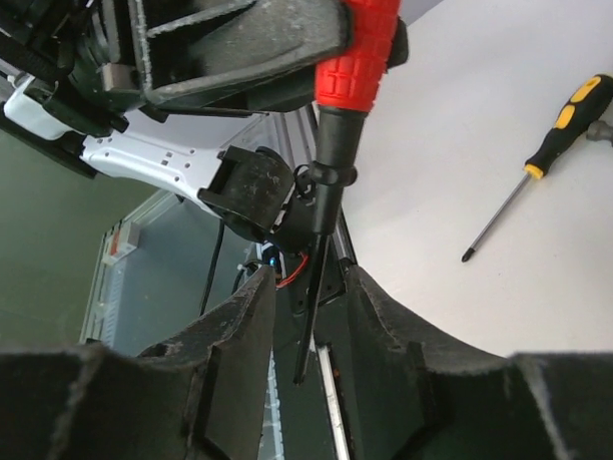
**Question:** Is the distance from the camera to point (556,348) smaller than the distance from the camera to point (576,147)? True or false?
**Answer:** True.

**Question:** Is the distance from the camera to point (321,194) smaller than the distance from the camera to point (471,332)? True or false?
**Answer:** True.

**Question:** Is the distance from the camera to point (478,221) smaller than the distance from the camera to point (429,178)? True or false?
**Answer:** True.

